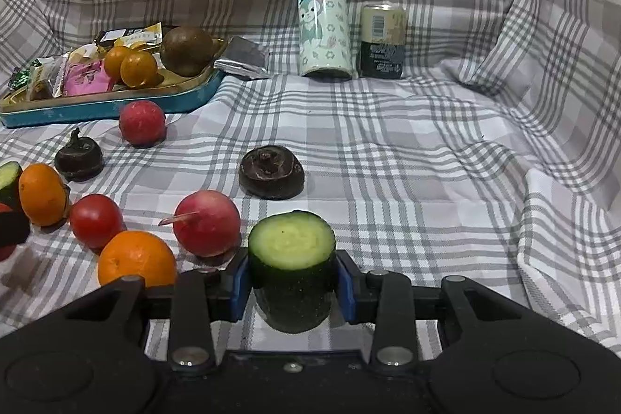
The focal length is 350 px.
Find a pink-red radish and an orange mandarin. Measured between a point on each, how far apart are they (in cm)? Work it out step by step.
Pink-red radish: at (206, 223), depth ≈ 16.9 cm
Orange mandarin: at (43, 194), depth ≈ 18.3 cm
Offset in the image plane ≈ 11.9 cm
Depth offset = 18.3 - 16.9 = 1.4 cm
Straight-line distance = √(offset in the image plane² + depth offset²) = √(11.9² + 1.4²) = 12.0 cm
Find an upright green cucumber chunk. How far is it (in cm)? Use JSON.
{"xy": [292, 270], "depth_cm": 11.4}
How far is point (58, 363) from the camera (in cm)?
4.5
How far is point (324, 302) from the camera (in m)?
0.137
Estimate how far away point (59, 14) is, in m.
0.438
